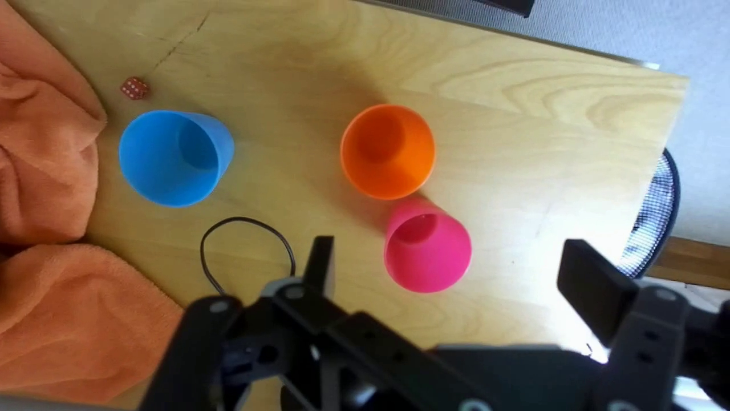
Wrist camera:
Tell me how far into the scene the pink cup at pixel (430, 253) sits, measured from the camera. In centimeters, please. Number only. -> 42.0
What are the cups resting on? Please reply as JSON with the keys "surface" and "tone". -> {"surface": "wooden tabletop", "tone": "light"}
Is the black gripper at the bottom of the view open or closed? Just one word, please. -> Open
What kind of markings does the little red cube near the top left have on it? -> It has small white dots, like the pips on a die.
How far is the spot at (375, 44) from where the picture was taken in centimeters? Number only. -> 38.5
